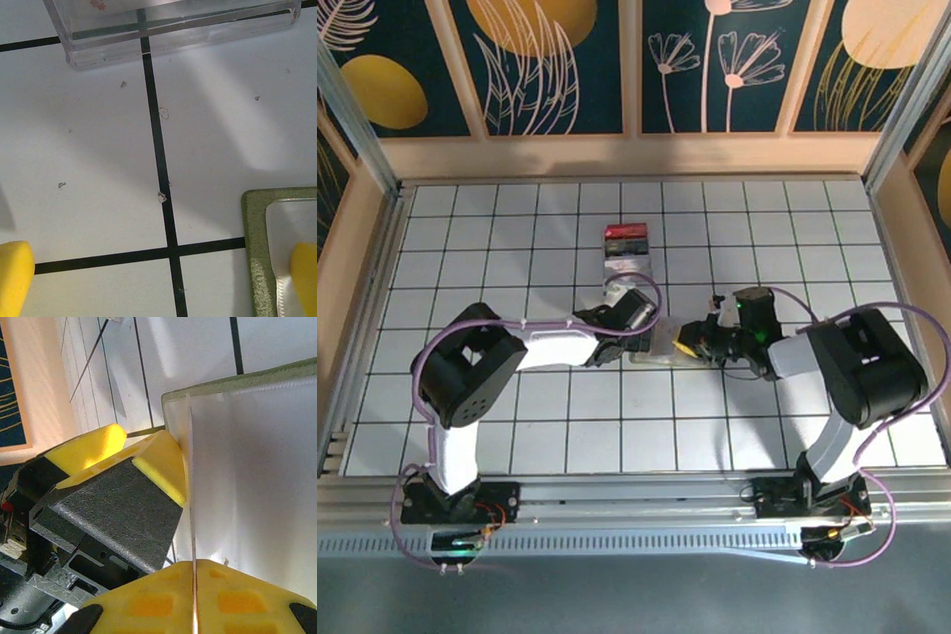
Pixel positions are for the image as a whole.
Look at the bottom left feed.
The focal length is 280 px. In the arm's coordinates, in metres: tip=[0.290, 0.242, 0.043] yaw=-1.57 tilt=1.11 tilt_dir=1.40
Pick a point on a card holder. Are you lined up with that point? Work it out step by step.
Card holder: pixel (302, 475)
Going straight down, the gripper lands at: (267, 549)
Error right in the picture ≈ 0.013 m
Error up in the picture ≈ 0.033 m
Picture right, in the arm's axes = (cos(yaw), sin(yaw)) = (cos(-1.57), sin(-1.57)) = (0.001, -1.000)
Picture up, in the arm's axes = (-sin(yaw), cos(yaw)) = (1.000, 0.001)
Move = error right * picture right + error up * picture up = 0.013 * (0.001, -1.000) + 0.033 * (1.000, 0.001) = (0.033, -0.013) m
Goal = tip + move = (0.290, 0.242) + (0.033, -0.013) = (0.323, 0.229) m
Distance to move = sqrt(0.033^2 + (-0.013)^2) = 0.035 m
Lined up (within 0.02 m)? 0.035 >= 0.02, so no
